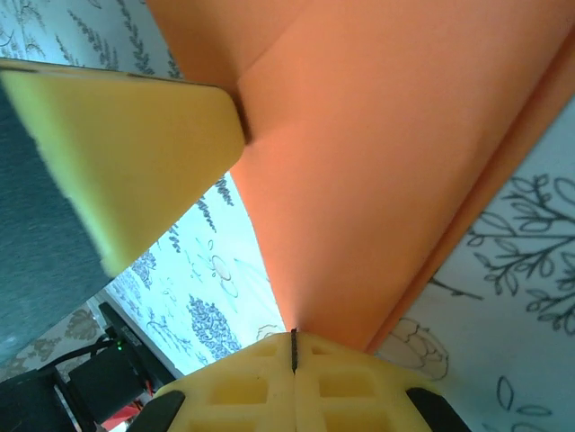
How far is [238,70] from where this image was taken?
0.074m

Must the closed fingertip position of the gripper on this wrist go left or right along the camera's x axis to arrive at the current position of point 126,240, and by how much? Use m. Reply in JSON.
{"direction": "left", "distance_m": 0.030}

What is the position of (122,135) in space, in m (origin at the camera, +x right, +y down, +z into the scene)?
(-0.027, -0.013, 0.057)

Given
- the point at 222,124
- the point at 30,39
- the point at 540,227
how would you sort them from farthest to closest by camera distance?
the point at 30,39
the point at 222,124
the point at 540,227

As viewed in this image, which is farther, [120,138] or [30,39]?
[30,39]

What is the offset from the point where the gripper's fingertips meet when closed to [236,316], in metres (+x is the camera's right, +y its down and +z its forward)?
(-0.022, 0.004, 0.044)

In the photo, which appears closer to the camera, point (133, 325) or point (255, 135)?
point (255, 135)

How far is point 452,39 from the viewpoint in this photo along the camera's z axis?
1.71 inches

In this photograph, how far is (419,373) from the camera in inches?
2.94

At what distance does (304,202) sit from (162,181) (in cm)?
2.9

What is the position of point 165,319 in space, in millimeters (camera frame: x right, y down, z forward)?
(-83, 70, 233)

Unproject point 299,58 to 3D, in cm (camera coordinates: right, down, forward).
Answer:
(0.2, -2.8, 6.2)

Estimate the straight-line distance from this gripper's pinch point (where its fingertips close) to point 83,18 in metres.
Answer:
0.131

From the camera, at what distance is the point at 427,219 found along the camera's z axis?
5.7 centimetres

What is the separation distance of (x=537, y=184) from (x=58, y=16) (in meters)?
0.171

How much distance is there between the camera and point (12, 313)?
0.060 m

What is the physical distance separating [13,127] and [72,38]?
11.4cm

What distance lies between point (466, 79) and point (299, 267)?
0.180ft

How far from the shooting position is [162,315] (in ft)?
0.770

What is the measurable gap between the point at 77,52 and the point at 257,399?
5.75 inches

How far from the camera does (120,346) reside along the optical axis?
36.5 centimetres

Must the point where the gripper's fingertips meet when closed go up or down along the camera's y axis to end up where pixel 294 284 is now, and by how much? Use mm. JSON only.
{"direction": "up", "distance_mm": 18}

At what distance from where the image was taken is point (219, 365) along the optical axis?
0.072m

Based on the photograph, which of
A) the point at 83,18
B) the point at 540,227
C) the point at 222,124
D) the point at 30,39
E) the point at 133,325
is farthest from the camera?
the point at 133,325

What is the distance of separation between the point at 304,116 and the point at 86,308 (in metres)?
0.714

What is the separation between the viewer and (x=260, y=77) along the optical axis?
0.231 ft
